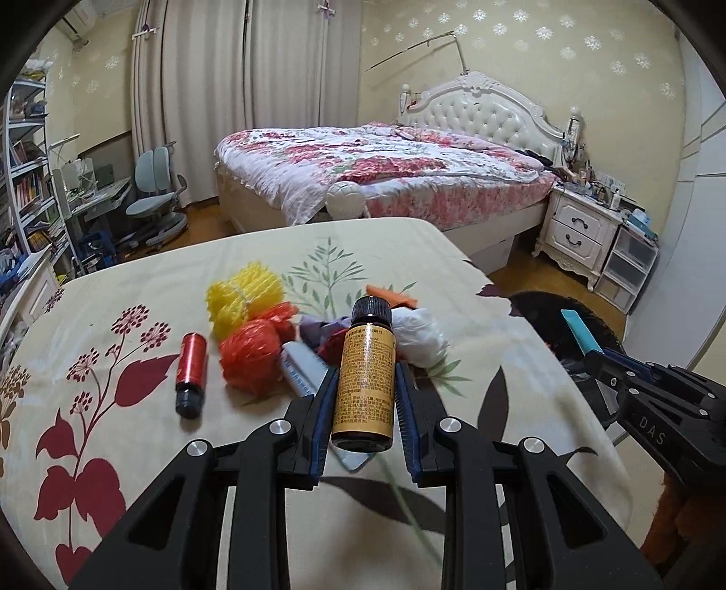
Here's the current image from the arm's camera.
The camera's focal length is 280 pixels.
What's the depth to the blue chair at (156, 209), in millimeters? 1612 millimeters.
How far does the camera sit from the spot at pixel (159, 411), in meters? 0.166 meters.
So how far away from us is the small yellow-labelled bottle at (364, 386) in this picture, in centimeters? 10.0 centimeters.
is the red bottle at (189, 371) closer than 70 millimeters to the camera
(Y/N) N.
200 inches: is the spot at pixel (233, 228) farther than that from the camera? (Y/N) N.
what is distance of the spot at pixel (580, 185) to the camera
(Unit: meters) 1.378 meters.
